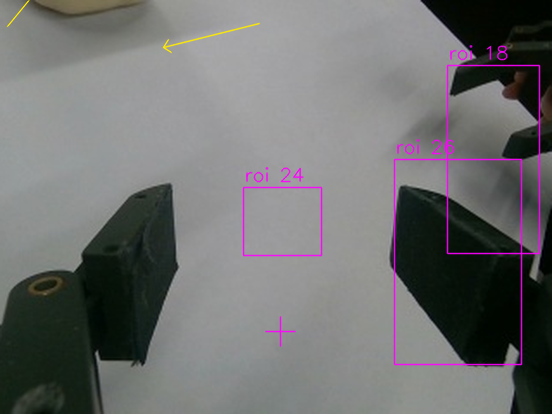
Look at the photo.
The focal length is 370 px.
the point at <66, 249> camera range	14.2 centimeters
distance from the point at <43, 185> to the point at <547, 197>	44.0 centimeters
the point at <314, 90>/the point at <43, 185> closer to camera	the point at <43, 185>
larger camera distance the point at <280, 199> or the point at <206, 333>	the point at <280, 199>
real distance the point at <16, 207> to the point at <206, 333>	9.2 centimeters
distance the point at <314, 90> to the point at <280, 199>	11.0 centimeters
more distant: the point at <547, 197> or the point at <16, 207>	the point at <547, 197>
